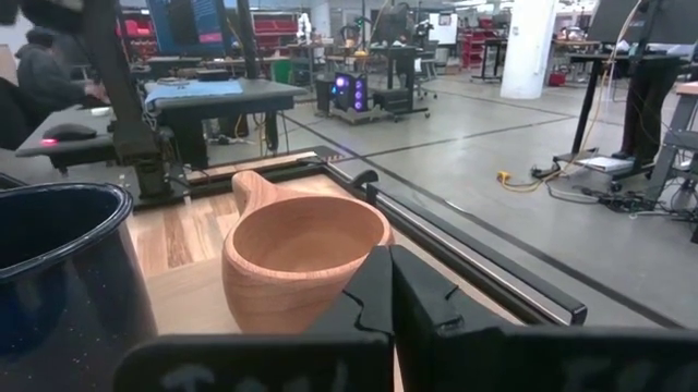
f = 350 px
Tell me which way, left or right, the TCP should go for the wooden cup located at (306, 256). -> left
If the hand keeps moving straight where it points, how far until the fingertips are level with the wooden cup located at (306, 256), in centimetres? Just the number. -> 10.1
